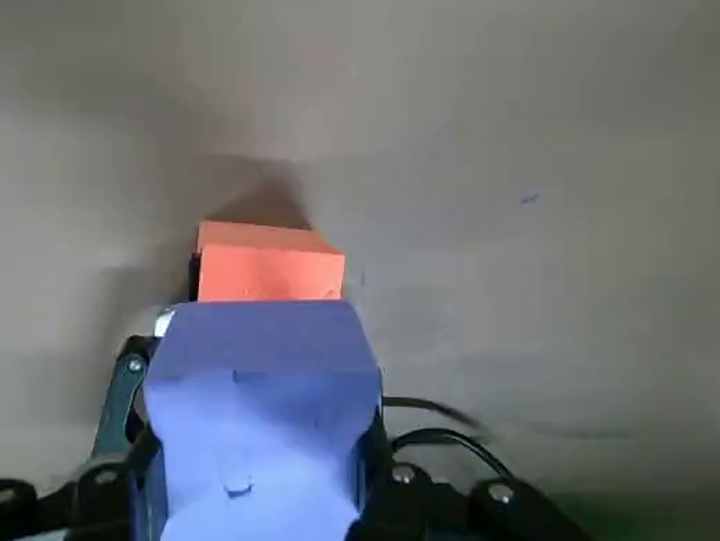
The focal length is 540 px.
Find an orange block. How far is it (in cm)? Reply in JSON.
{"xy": [250, 262], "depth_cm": 20.9}
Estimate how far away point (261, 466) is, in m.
0.13
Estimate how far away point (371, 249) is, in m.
0.29
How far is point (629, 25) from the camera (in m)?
0.28
